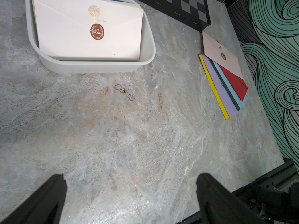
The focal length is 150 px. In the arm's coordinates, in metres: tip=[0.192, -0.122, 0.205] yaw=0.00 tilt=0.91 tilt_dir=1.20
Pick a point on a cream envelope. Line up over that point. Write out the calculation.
Cream envelope: pixel (86, 27)
Going straight down, the gripper lands at: (82, 163)
Offset right in the picture ≈ -0.025 m (measured parallel to the ground, though from here the point appears right of the landing spot)
Offset up in the picture ≈ 0.232 m
Picture right, in the arm's axes = (cos(yaw), sin(yaw)) = (cos(0.00), sin(0.00)) = (1.000, 0.000)
Picture up, in the arm's axes = (-sin(yaw), cos(yaw)) = (0.000, 1.000)
Move = offset right * picture right + offset up * picture up = -0.025 * (1.000, 0.000) + 0.232 * (0.000, 1.000) = (-0.025, 0.232) m
Target = tip + move = (0.192, -0.122) + (-0.025, 0.232) = (0.167, 0.110) m
Distance to move = sqrt((-0.025)^2 + 0.232^2) = 0.233 m
Lined up before the move (within 0.02 m)? 0.233 >= 0.02, so no
